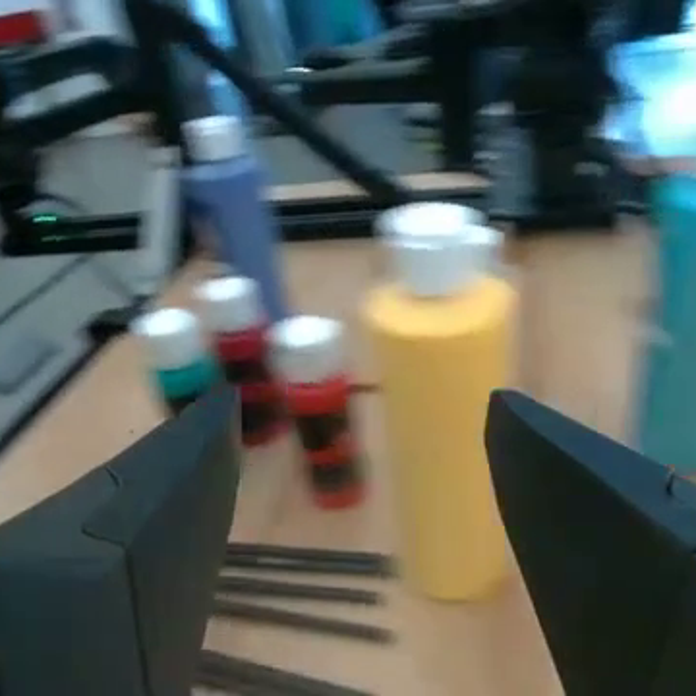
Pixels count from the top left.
| the small blue paint bottle at (167, 329) camera depth | 310mm. |
| required jaw opening for the white cap at (304, 337) | 33mm. |
| farther of the white cap at (304, 337) and the white-capped blue bottle at (231, 211) | The white-capped blue bottle. |
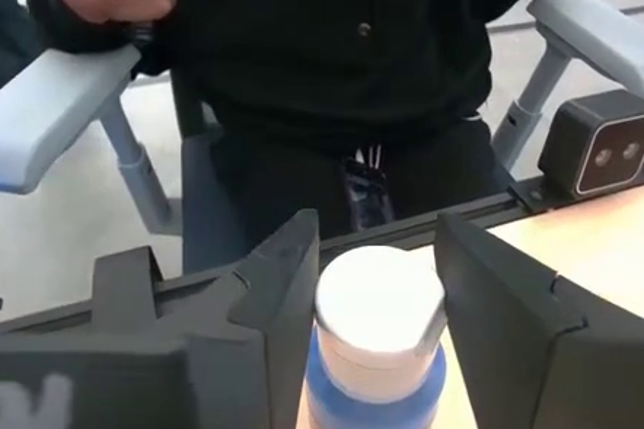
| the white cap at (381, 291) camera depth | 96mm. |
